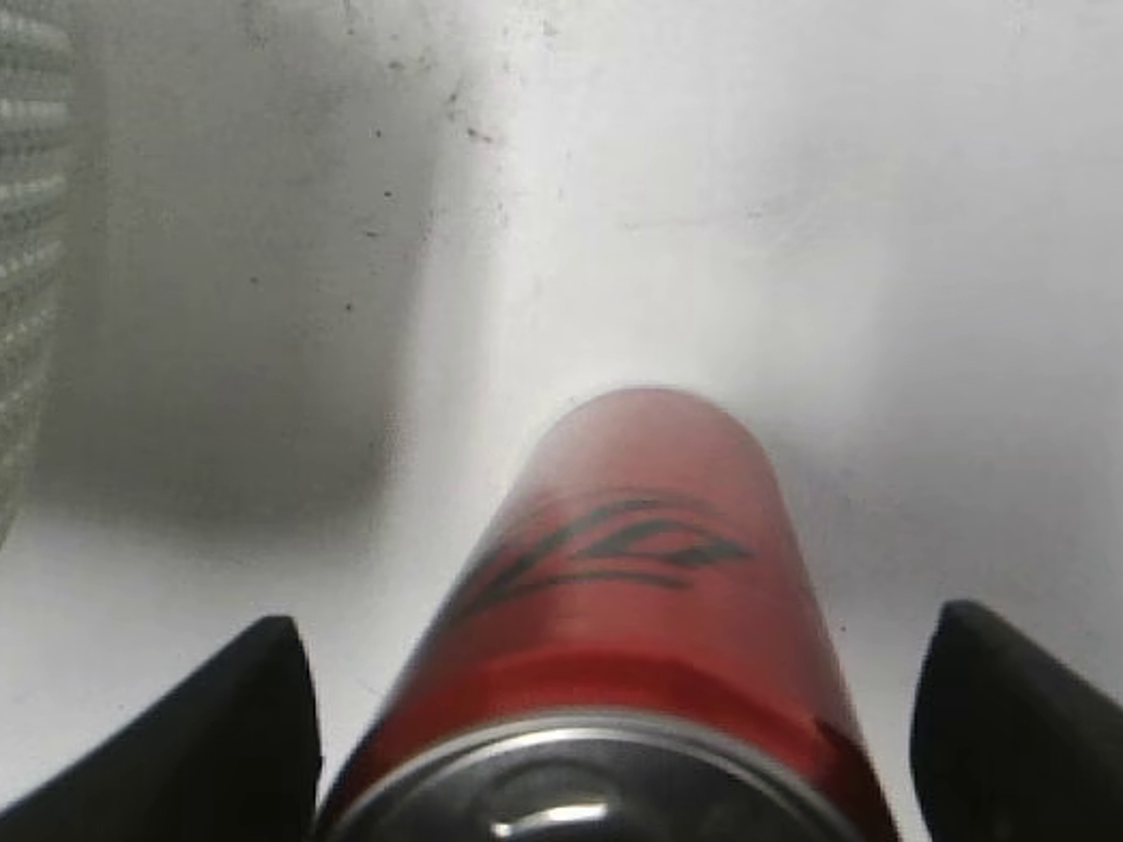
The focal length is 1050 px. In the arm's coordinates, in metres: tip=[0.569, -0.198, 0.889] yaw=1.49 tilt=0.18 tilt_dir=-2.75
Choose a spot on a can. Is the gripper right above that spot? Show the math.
Can: at (625, 559)
Spot straight below the gripper: (619, 697)
Gap right in the picture ≈ 0.001 m
Gap up in the picture ≈ 0.017 m
Picture right, in the arm's axes = (cos(yaw), sin(yaw)) = (cos(1.49), sin(1.49)) = (0.081, 0.997)
Picture up, in the arm's axes = (-sin(yaw), cos(yaw)) = (-0.997, 0.081)
Move = gap right * picture right + gap up * picture up = 0.001 * (0.081, 0.997) + 0.017 * (-0.997, 0.081) = (-0.017, 0.002) m
Goal = tip + move = (0.569, -0.198) + (-0.017, 0.002) = (0.552, -0.196) m
Distance to move = sqrt((-0.017)^2 + 0.002^2) = 0.017 m
Lined up (within 0.02 m)? 0.017 < 0.02, so yes
